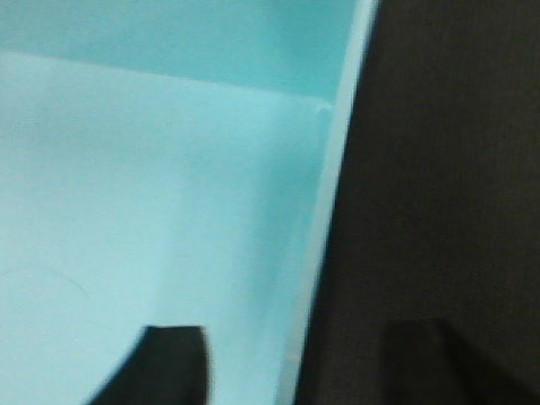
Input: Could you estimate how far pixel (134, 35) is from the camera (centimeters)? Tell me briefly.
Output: Pixel (134, 35) lies at roughly 23.0 cm from the camera.
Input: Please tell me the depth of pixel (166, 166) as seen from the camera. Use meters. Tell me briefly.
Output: Pixel (166, 166) appears at a camera distance of 0.244 m.
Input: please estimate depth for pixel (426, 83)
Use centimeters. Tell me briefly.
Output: The camera sees pixel (426, 83) at a depth of 23.8 cm.
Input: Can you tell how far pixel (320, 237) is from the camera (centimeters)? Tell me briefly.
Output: The distance from the camera to pixel (320, 237) is 13.4 cm.
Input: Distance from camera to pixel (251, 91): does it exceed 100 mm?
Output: yes
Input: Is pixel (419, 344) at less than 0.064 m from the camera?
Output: no
